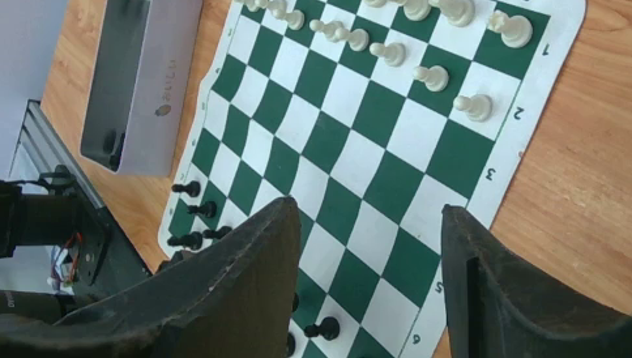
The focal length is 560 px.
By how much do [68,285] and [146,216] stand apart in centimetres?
19.8

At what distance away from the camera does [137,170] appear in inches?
22.53

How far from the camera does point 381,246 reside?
36.4 cm

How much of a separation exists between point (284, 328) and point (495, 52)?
9.13 inches

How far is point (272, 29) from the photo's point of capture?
472 millimetres

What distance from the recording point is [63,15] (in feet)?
2.969

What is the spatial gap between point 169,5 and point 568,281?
0.438m

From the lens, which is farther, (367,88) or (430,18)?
(367,88)

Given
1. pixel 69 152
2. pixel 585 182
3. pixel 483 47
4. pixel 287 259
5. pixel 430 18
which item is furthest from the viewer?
pixel 69 152

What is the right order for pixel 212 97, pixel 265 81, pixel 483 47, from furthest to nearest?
pixel 212 97 > pixel 265 81 > pixel 483 47

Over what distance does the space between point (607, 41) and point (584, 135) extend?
0.049 meters

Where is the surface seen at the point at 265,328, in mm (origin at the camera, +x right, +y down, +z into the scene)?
(-9, 29, 115)

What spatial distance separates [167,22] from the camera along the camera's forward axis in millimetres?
548

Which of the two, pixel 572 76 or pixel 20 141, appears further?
pixel 20 141

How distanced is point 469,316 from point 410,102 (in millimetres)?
276

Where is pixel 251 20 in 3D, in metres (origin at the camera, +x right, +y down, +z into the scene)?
(-0.055, -0.140, 0.496)

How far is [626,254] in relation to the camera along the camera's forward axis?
0.817ft

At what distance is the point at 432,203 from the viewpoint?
0.334 m

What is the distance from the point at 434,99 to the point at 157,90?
31.6 cm

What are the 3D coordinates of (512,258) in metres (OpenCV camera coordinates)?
(0.036, 0.014, 0.099)

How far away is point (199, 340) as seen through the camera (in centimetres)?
7.7

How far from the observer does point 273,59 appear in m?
0.467

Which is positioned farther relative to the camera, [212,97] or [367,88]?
[212,97]
